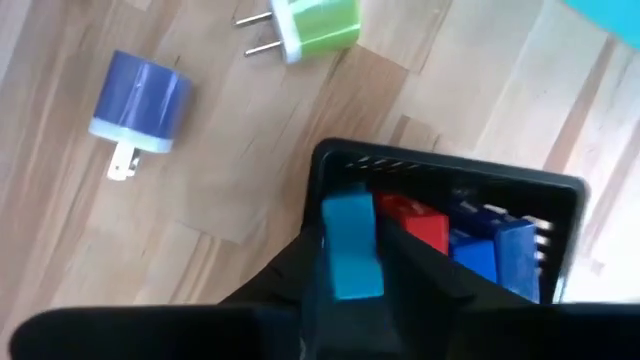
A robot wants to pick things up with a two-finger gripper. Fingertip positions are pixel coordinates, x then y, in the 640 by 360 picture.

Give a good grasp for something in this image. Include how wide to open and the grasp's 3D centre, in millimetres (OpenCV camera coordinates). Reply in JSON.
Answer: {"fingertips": [[98, 89], [210, 123]], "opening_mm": 50, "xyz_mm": [-78, -33, 147]}

